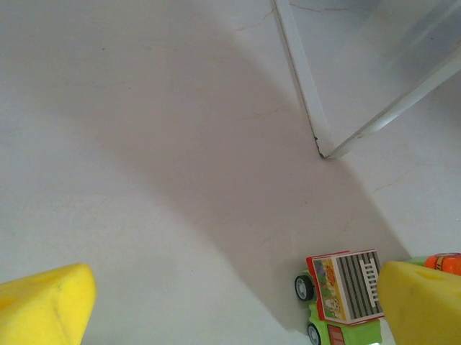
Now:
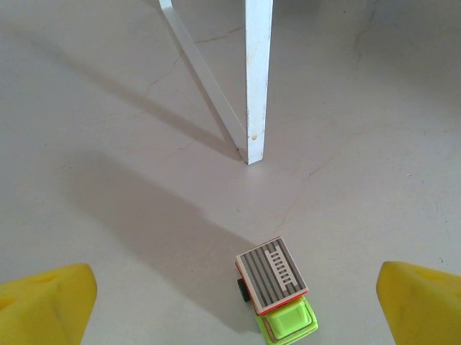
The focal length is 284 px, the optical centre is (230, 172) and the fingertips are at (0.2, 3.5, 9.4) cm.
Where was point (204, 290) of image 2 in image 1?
[260, 276]
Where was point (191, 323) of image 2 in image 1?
[241, 308]
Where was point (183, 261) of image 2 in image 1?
[243, 238]
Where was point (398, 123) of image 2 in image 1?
[457, 167]
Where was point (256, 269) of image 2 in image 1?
[349, 276]
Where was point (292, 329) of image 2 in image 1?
out of view
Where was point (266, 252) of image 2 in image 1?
[360, 262]
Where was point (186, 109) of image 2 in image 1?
[270, 73]
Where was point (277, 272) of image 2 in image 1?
[369, 286]
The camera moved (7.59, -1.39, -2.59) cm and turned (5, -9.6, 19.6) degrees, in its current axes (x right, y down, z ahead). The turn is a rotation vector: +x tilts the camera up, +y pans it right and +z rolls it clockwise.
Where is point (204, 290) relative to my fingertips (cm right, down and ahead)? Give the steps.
In image 1: (260, 276)
Lens distortion: small
With the camera's turn undone = (260, 276) rotated by (-5, 9.6, -19.6) degrees = (351, 284)
Parallax in x = 351 - 204 = 147 px
Pixels from centre = 351 - 230 = 121 px
Depth = (focal length * move right - pixels from centre * move ahead) / parallax = (284 * 7.59 - 121 * (-2.59)) / 147 = (2155.56 - (-313.39)) / 147 = 2468.95 / 147 = 16.8 cm
Right of the camera = (x - centre x) * depth / focal length = (204 - 230) * 16.8 / 284 = -1.5 cm
Down from the camera = (y - centre y) * depth / focal length = (290 - 172) * 16.8 / 284 = 7.0 cm
Offset = (right, down, depth) - fingertips = (-1.5, 7.0, 16.8) - (0.2, 3.5, 9.4) = (-1.7, 3.5, 7.4) cm
If I closed now, would that point be between the fingertips? no
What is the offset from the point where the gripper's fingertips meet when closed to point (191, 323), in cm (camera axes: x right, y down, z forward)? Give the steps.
In image 1: (241, 308)
Lens distortion: small
With the camera's turn undone = (241, 308) rotated by (-5, 9.6, -19.6) degrees = (344, 324)
Parallax in x = 344 - 191 = 153 px
Pixels from centre = 344 - 230 = 114 px
Depth = (focal length * move right - pixels from centre * move ahead) / parallax = (284 * 7.59 - 114 * (-2.59)) / 153 = (2155.56 - (-295.26)) / 153 = 2450.82 / 153 = 16.0 cm
Right of the camera ~ -2.3 cm
Down from the camera ~ 8.6 cm
Offset = (right, down, depth) - fingertips = (-2.3, 8.6, 16.0) - (0.2, 3.5, 9.4) = (-2.5, 5.1, 6.6) cm
If I closed now, would that point be between the fingertips? no
